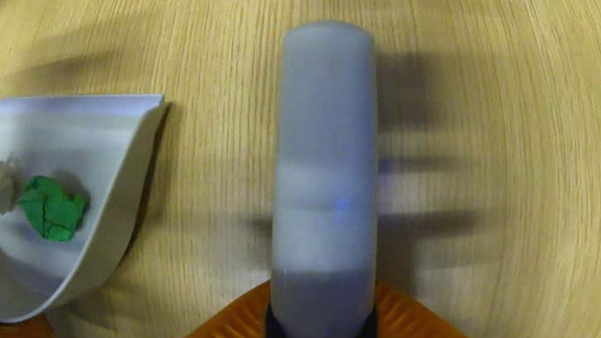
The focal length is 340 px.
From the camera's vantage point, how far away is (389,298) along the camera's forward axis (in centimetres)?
11.4

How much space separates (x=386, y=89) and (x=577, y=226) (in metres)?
0.141

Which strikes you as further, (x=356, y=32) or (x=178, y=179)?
(x=178, y=179)

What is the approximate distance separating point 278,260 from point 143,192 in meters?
0.101

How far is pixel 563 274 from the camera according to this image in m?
0.137

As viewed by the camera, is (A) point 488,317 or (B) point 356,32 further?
(A) point 488,317

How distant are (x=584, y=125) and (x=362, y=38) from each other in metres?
0.147

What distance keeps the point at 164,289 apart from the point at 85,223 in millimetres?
68

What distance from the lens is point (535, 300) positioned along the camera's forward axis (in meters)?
0.139

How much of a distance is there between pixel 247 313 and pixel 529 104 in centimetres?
17.2

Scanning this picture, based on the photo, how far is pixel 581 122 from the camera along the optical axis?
138 mm

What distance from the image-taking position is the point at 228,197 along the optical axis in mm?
161

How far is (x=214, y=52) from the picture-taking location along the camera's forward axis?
0.551 ft

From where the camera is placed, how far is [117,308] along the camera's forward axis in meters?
0.167

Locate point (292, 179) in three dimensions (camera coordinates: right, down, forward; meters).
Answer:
(-0.003, 0.004, 0.101)

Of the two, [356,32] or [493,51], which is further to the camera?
[493,51]

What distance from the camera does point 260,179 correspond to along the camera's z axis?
16.0 cm

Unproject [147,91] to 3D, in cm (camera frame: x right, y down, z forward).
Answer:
(-8.8, -4.8, 17.2)

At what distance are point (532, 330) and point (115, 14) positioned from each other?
0.350 m

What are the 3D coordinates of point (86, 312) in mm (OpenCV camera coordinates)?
(-143, 114, 172)

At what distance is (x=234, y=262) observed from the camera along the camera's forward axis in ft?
0.517
